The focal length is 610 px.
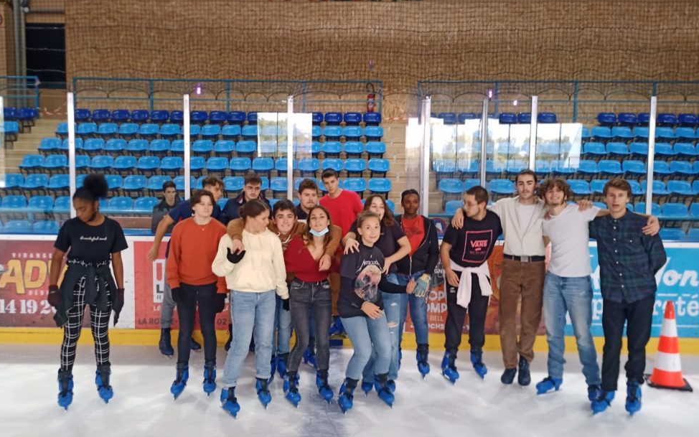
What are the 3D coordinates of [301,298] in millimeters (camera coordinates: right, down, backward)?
(-359, 595, -4490)

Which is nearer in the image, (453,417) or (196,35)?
(453,417)

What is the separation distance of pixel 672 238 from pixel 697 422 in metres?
2.43

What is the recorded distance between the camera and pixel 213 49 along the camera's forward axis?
1302 centimetres

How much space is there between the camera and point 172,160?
10.1m

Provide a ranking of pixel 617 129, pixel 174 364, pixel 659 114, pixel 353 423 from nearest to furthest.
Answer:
pixel 353 423 → pixel 174 364 → pixel 617 129 → pixel 659 114

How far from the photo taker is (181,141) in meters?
10.8

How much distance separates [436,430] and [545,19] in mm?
11144

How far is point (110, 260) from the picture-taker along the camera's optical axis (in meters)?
4.58

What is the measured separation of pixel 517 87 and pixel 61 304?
10945 millimetres

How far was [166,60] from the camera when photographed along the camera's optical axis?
13.0m

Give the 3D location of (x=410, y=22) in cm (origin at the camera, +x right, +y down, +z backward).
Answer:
(129, -414, -1289)

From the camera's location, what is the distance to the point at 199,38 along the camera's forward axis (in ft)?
42.7

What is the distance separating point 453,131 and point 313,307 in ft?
9.54

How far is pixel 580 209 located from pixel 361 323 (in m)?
1.91

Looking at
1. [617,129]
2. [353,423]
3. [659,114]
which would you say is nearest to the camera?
[353,423]

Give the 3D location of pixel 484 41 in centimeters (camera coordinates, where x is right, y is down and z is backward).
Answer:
(287, -377, -1302)

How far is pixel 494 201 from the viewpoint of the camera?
6.62 metres

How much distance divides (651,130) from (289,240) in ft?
13.2

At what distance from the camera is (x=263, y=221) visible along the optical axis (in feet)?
14.2

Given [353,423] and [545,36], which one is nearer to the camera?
[353,423]

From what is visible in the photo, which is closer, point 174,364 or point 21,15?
point 174,364

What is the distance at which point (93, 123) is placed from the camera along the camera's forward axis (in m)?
11.4
